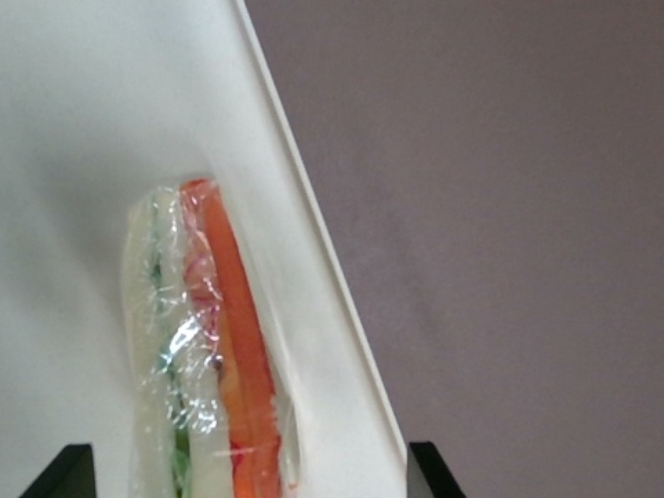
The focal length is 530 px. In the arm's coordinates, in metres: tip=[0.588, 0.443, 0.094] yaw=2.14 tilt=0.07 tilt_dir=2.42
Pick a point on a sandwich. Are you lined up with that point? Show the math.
Sandwich: pixel (202, 373)
Where the gripper would land: (255, 402)
Error right in the picture ≈ -0.019 m
Error up in the picture ≈ 0.011 m
Picture right, in the arm's axes = (cos(yaw), sin(yaw)) = (cos(2.14), sin(2.14)) = (-0.539, 0.842)
Picture up, in the arm's axes = (-sin(yaw), cos(yaw)) = (-0.842, -0.539)
Move = error right × picture right + error up × picture up = -0.019 × (-0.539, 0.842) + 0.011 × (-0.842, -0.539) = (0.001, -0.022) m
Goal = tip + move = (0.588, 0.443) + (0.001, -0.022) = (0.589, 0.421) m
Distance to move = √(0.001² + (-0.022)²) = 0.022 m
Lined up (within 0.02 m)? 0.022 ≥ 0.02, so no
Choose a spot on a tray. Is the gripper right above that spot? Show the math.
Tray: pixel (7, 181)
Where the gripper would land: (255, 402)
Error right in the picture ≈ -0.109 m
Error up in the picture ≈ 0.084 m
Picture right, in the arm's axes = (cos(yaw), sin(yaw)) = (cos(2.14), sin(2.14)) = (-0.539, 0.842)
Picture up, in the arm's axes = (-sin(yaw), cos(yaw)) = (-0.842, -0.539)
Move = error right × picture right + error up × picture up = -0.109 × (-0.539, 0.842) + 0.084 × (-0.842, -0.539) = (-0.012, -0.137) m
Goal = tip + move = (0.588, 0.443) + (-0.012, -0.137) = (0.576, 0.306) m
Distance to move = √((-0.012)² + (-0.137)²) = 0.138 m
Lined up (within 0.02 m)? 0.138 ≥ 0.02, so no
